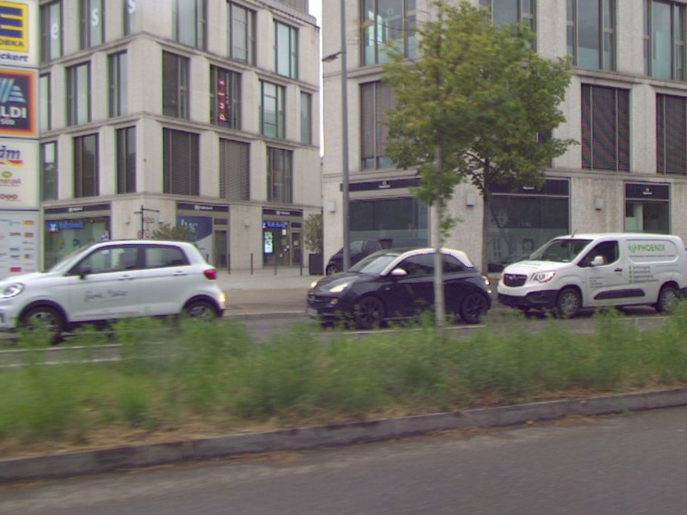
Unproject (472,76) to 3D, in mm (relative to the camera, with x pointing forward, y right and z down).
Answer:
(7487, 1323, -1785)

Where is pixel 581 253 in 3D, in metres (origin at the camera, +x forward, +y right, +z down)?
(15.80, 5.18, -0.09)

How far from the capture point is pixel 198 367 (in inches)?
252

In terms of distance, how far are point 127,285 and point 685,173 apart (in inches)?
1068

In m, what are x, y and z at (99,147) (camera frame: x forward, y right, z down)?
(40.46, -13.16, -5.72)

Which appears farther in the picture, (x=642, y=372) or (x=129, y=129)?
(x=129, y=129)

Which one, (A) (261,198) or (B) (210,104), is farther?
(A) (261,198)

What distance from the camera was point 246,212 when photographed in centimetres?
4443

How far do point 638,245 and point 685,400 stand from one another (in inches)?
393

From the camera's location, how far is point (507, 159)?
18.3 meters

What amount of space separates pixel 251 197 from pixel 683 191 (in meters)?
24.5

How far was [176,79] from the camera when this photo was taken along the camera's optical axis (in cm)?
4070

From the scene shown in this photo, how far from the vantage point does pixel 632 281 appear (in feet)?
53.6

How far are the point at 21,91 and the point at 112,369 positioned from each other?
659 inches

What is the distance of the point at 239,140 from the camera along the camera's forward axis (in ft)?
147

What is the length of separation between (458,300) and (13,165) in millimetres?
13594

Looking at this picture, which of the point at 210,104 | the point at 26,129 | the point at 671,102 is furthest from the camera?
the point at 210,104

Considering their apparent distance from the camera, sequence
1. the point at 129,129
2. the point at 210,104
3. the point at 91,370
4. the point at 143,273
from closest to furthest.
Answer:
the point at 91,370 → the point at 143,273 → the point at 129,129 → the point at 210,104

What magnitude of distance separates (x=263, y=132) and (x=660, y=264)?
32.7 m

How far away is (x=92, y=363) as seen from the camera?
275 inches

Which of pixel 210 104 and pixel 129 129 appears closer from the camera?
pixel 129 129

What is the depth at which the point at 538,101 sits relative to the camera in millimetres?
17989

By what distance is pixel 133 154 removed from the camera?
38554 mm
